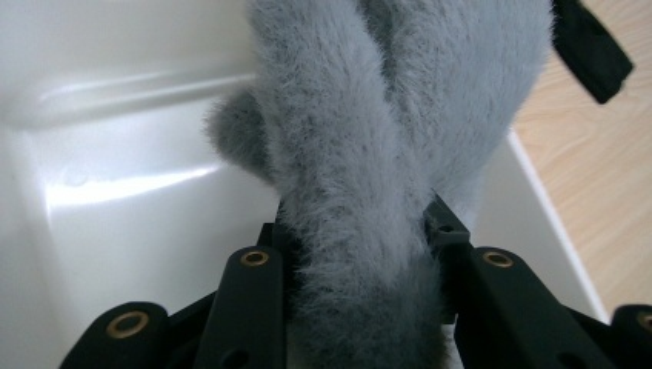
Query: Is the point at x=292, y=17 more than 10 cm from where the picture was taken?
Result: No.
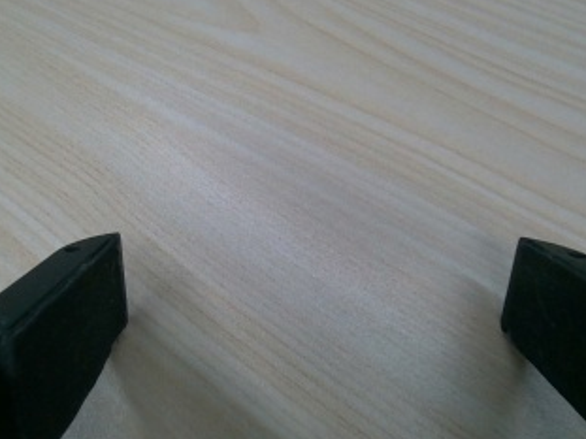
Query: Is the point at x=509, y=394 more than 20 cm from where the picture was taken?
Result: No.
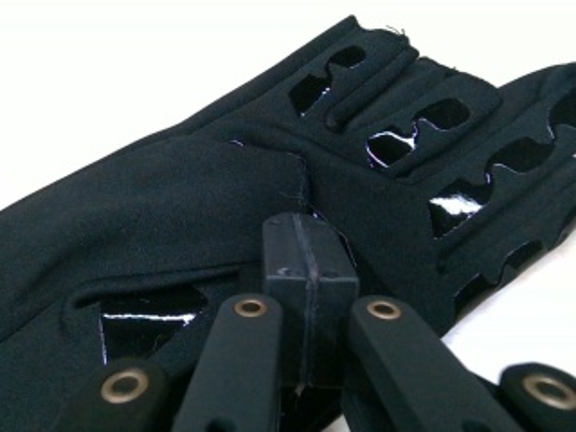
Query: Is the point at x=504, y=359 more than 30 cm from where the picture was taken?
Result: No.
